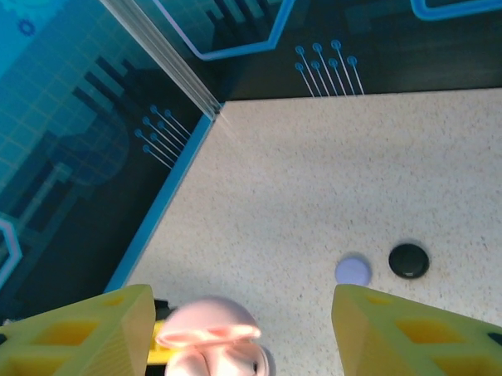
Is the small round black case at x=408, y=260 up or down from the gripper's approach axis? down
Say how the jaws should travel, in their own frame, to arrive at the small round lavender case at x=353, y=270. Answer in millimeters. right: 161, down: 247 and forward: 289
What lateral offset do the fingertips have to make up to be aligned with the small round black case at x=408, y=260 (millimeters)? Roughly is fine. right: 225
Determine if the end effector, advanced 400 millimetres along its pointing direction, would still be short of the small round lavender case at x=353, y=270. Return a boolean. False
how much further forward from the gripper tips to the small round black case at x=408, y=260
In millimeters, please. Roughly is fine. 271
